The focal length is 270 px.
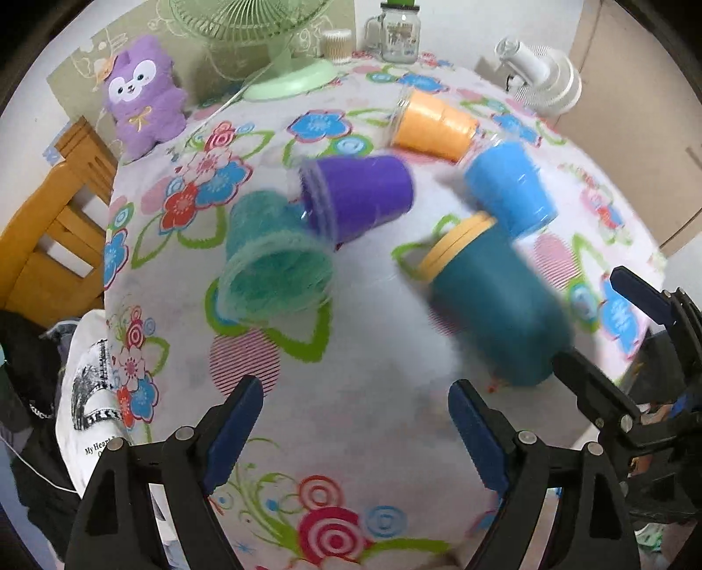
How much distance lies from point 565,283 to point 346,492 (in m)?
0.253

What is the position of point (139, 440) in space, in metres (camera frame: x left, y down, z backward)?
(0.188, 0.119, -0.158)

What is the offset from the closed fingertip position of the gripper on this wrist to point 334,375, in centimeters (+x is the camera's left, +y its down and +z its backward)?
(1.3, 1.3, -4.8)

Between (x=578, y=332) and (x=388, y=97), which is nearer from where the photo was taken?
(x=578, y=332)

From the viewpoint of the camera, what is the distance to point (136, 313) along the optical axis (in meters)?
0.200

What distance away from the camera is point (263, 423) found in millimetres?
167

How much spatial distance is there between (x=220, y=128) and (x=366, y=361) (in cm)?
37.7

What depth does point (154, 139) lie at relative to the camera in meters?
0.290

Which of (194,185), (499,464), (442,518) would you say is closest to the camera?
(499,464)

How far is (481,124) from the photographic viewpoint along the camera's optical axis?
0.908 ft

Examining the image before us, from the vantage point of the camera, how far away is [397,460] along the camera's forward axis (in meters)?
0.157

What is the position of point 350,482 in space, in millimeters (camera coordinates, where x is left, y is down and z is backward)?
(2, 118, -152)

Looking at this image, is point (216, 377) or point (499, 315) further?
point (216, 377)

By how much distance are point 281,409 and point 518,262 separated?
0.601ft

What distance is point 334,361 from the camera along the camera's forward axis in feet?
0.597

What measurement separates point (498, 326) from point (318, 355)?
119mm

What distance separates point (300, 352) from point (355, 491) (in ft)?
0.346

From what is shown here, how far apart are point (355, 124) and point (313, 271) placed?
0.223 metres

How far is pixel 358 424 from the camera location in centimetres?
16.6

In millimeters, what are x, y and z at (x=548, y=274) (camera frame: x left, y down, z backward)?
(-177, -29, -198)

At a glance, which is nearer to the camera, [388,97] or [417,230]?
[417,230]

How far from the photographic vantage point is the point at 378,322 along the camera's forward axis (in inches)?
7.49

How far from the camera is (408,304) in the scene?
19.4cm

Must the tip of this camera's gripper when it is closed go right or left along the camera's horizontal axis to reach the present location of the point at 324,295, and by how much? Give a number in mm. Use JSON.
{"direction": "left", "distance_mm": 21}

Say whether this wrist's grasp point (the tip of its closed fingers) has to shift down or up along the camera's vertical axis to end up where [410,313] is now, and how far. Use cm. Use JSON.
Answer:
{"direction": "up", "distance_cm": 2.9}

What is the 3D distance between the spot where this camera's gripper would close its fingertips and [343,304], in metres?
0.074

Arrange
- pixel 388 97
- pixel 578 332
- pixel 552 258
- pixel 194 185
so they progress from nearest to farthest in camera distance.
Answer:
pixel 578 332 < pixel 552 258 < pixel 194 185 < pixel 388 97
